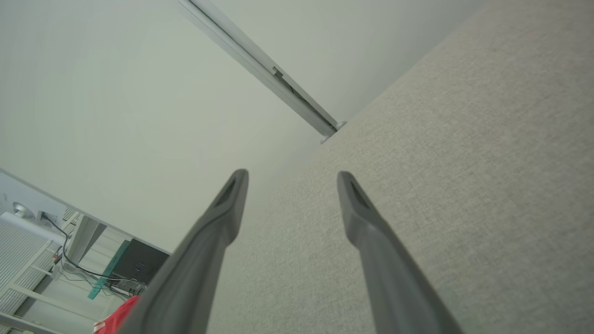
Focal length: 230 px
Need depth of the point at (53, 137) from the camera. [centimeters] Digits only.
77.1

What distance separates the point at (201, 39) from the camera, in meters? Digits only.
0.588

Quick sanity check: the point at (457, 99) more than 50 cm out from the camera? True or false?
False

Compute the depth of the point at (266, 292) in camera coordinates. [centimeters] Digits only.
28.6

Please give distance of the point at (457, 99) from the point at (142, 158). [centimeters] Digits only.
93.1

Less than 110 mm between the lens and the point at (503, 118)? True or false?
False

